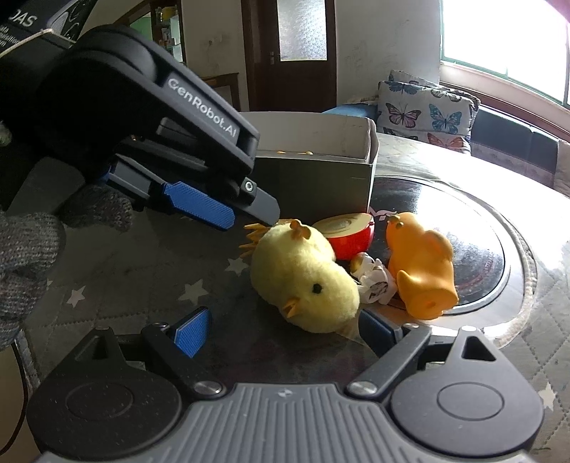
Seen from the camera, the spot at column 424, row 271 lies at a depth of 0.155 m.
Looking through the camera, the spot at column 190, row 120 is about 0.074 m away.
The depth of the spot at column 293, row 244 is 0.157 m.
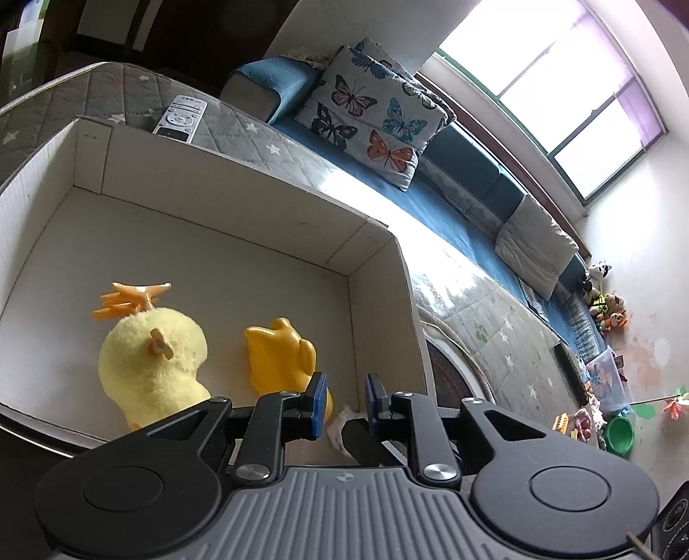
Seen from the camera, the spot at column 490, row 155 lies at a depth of 1.600 m.
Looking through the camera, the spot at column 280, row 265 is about 0.265 m away.
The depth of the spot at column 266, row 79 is 0.848 m.
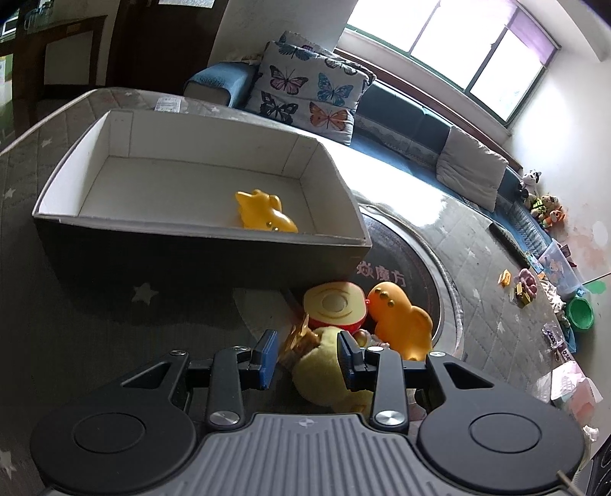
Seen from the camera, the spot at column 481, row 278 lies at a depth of 0.442 m.
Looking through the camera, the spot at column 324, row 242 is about 0.218 m away.
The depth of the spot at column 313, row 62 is 1.243 m.
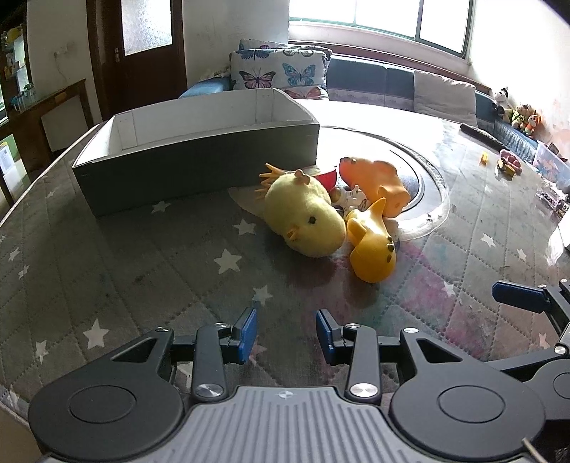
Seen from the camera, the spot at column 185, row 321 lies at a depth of 0.178 m.
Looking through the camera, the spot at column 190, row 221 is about 0.251 m away.
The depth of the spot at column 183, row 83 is 1.645 m.
